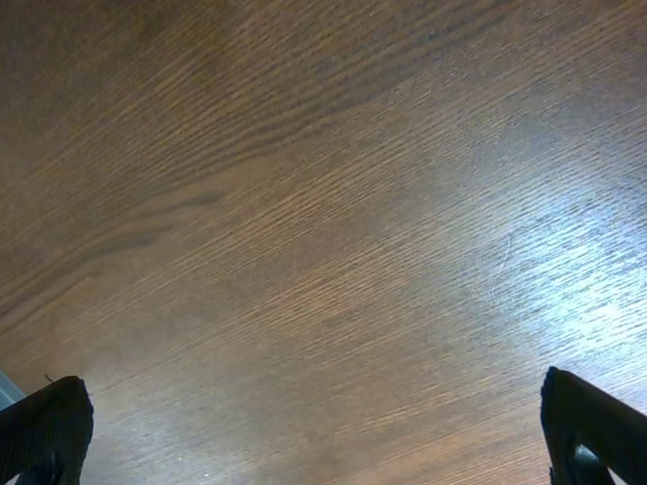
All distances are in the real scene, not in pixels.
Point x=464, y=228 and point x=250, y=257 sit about 12 cm from each other.
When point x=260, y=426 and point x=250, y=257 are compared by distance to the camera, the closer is point x=250, y=257.
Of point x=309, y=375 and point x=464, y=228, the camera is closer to point x=464, y=228.
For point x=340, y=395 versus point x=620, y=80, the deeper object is point x=340, y=395.
